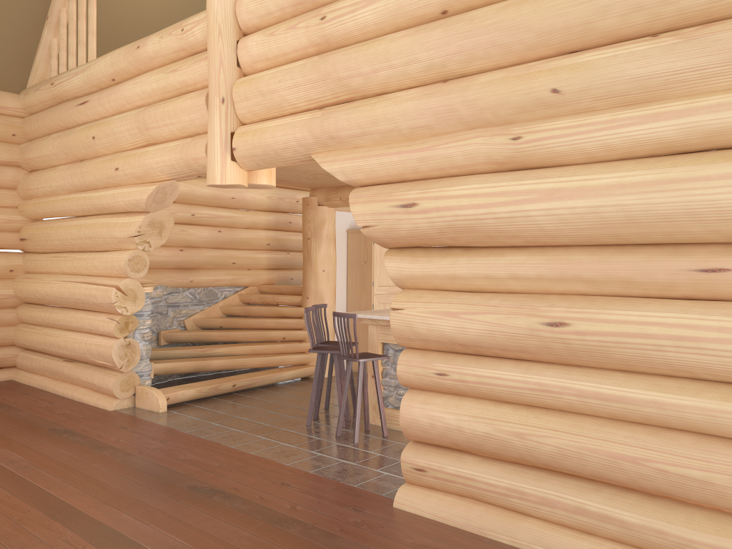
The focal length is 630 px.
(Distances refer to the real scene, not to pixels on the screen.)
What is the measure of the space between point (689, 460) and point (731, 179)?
153cm

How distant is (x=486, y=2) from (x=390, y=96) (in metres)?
0.96

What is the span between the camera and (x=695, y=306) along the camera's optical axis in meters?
3.53

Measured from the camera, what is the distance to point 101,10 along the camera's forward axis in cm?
965

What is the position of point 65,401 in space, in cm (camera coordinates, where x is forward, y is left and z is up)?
(827, 392, -166)

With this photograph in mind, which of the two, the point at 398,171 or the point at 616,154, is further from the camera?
the point at 398,171

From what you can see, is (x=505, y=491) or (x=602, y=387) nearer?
(x=602, y=387)

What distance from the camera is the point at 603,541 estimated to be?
3834 millimetres

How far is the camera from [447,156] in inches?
180

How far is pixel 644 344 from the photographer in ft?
11.9

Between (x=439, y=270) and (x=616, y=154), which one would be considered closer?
(x=616, y=154)

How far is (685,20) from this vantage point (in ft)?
11.9

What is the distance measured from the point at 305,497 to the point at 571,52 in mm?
3739

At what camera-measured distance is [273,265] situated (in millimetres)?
11224

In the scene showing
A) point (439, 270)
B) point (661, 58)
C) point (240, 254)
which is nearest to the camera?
point (661, 58)

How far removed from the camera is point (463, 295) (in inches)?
178

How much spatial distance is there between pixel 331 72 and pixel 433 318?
2267 mm

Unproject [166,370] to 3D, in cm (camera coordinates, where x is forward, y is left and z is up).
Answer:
(852, 268, -129)

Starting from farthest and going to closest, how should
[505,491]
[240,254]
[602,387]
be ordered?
[240,254] → [505,491] → [602,387]

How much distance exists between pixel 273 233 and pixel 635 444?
8.36m

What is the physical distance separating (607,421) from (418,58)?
9.39 ft

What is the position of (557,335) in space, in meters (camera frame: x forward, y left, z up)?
(3.96, -1.20, -0.38)

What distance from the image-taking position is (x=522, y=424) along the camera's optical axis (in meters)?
4.14
